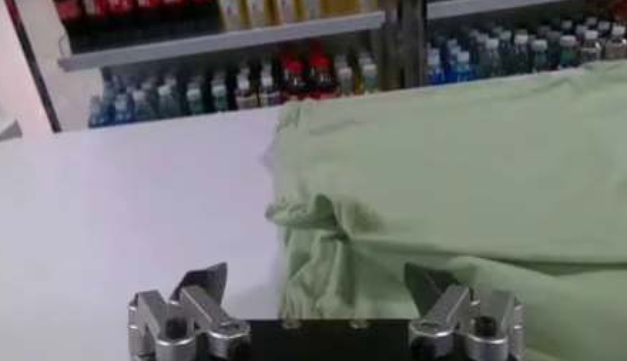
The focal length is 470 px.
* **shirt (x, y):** [515, 194]
